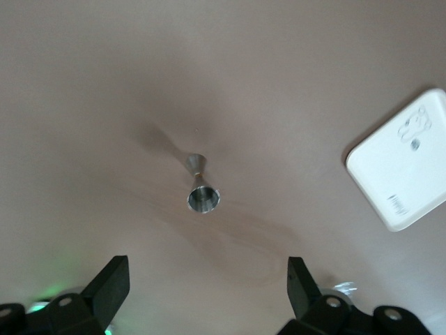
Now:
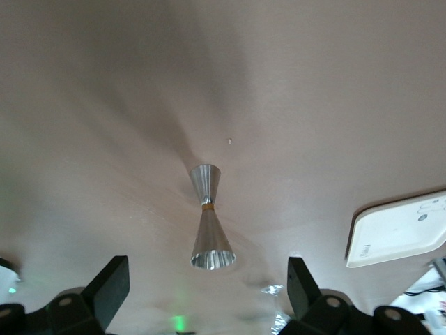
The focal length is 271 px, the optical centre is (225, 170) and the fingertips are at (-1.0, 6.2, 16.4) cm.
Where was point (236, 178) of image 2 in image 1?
[220, 159]
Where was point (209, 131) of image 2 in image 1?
[180, 127]
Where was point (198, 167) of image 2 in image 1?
[188, 158]
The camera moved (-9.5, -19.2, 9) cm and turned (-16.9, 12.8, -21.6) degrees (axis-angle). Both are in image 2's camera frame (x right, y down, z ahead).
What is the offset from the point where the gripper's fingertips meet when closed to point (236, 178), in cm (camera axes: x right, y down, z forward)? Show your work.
Same point in image 1: (220, 159)
Lens distortion: small
Without the rotation = (220, 159) rotated by (16.9, -12.8, 21.6) degrees = (178, 62)
Disparity in y = 62 - 178 = -116 px
Pixels from centre = 62 - 170 = -108 px
Depth = (focal length × move down - pixels from centre × move ahead) / disparity = (271 × (-19.2) - (-108) × 9) / (-116) = (-5203.2 - (-972)) / (-116) = -4231.2 / (-116) = 36.5 cm
Right of the camera = (x - centre x) × depth / focal length = (236 - 225) × 36.5 / 271 = 1.5 cm
Down from the camera = (y - centre y) × depth / focal length = (178 - 170) × 36.5 / 271 = 1.1 cm
From the fingertips = (right, down, depth) - fingertips = (1.5, 1.1, 36.5) - (-1.0, 6.2, 16.4) = (2.5, -5.1, 20.1) cm
If I closed now, would that point be between the fingertips? no
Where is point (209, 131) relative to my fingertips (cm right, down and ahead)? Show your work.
Same point in image 1: (180, 127)
Lens distortion: small
Without the rotation = (180, 127) rotated by (16.9, -12.8, 21.6) degrees = (146, 5)
Disparity in y = 5 - 131 = -126 px
Pixels from centre = 5 - 170 = -165 px
Depth = (focal length × move down - pixels from centre × move ahead) / disparity = (271 × (-19.2) - (-165) × 9) / (-126) = (-5203.2 - (-1485)) / (-126) = -3718.2 / (-126) = 29.5 cm
Right of the camera = (x - centre x) × depth / focal length = (209 - 225) × 29.5 / 271 = -1.7 cm
Down from the camera = (y - centre y) × depth / focal length = (131 - 170) × 29.5 / 271 = -4.2 cm
From the fingertips = (right, down, depth) - fingertips = (-1.7, -4.2, 29.5) - (-1.0, 6.2, 16.4) = (-0.7, -10.4, 13.1) cm
If I closed now, would that point be between the fingertips? no
